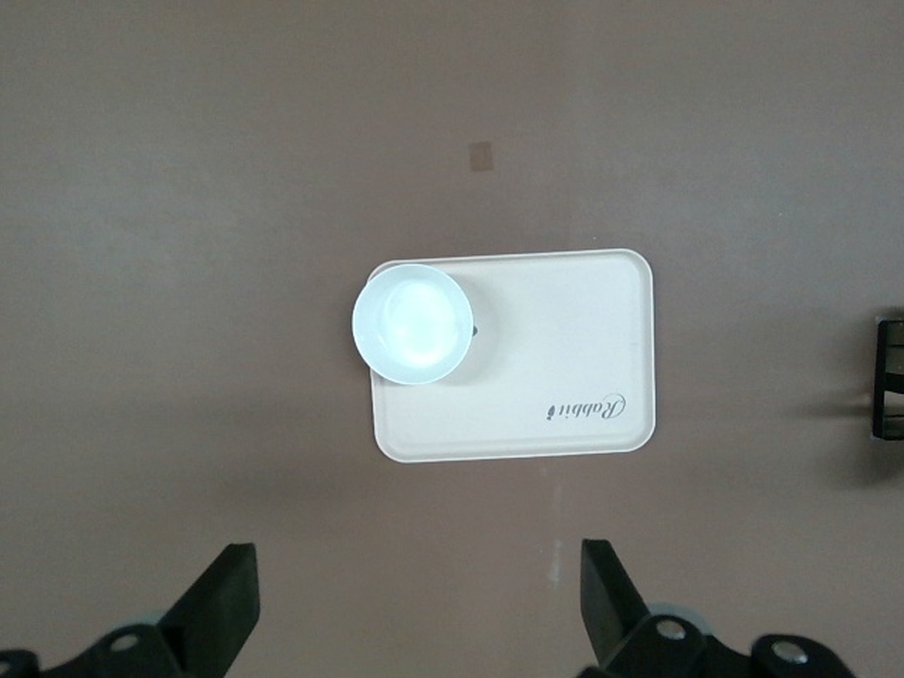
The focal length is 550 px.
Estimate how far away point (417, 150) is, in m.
0.578
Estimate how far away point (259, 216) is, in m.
0.587
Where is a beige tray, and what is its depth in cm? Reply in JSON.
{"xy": [565, 355], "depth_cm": 59.5}
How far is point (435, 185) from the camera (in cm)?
58.1
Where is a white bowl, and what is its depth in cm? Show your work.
Pixel: (411, 322)
Opposite edges: (352, 324), (472, 324)
Apparent size = 472 - 352 = 120 px
Real size ~ 12.0 cm
Depth = focal length * real size / apparent size = 550 * 12.0 / 120 = 55.0 cm
